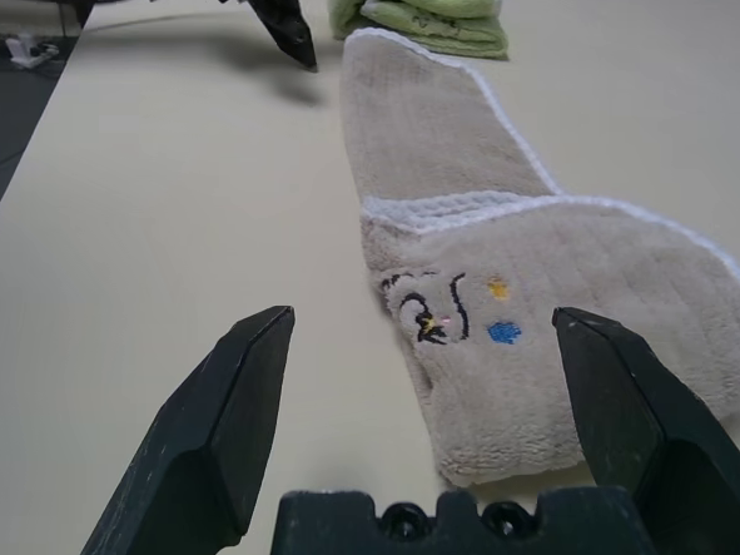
Input: Tell me the distance between the small dark embroidered logo seen at (430,310) and the point at (485,128).
Output: ~21.3 cm
Input: What margin of depth does the point at (485,128) have over the small dark embroidered logo seen at (430,310)?
Output: ~16.3 cm
Input: Give me the range from the camera to the point at (224,256).
Output: ~24.9 cm
Input: What distance separates the point at (570,114) from the camera?
Output: ~42.5 cm
Input: The point at (359,513) from the point at (204,79), distance?
Output: ~40.1 cm
Input: I'm wondering how far the point at (224,256) is from the point at (570,114).
Output: ~33.0 cm
